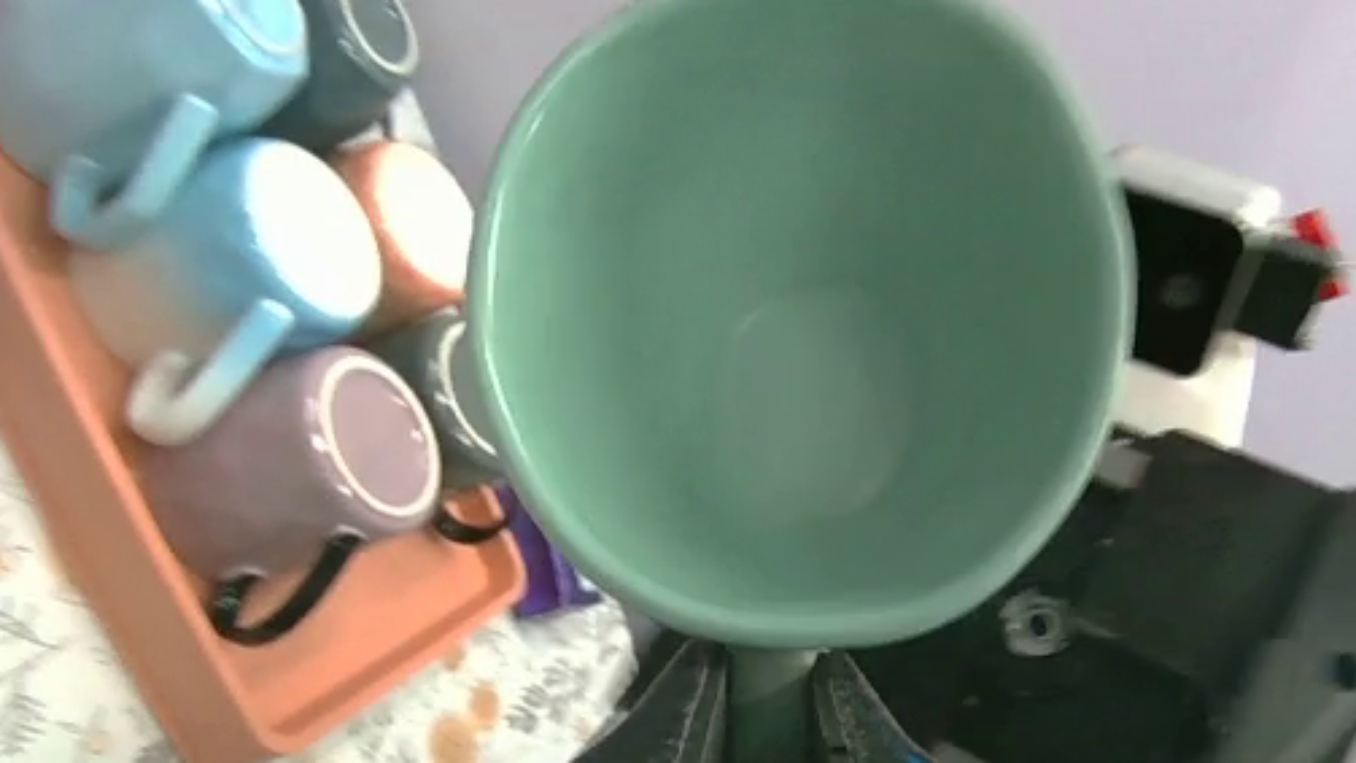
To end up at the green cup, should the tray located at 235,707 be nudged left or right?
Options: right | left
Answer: right
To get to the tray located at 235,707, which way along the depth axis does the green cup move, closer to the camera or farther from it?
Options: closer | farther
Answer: farther
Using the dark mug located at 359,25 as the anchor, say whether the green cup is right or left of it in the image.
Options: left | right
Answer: right
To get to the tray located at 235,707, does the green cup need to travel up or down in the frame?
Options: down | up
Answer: down
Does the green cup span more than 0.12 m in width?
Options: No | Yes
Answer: No
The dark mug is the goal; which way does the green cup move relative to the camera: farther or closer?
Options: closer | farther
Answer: farther
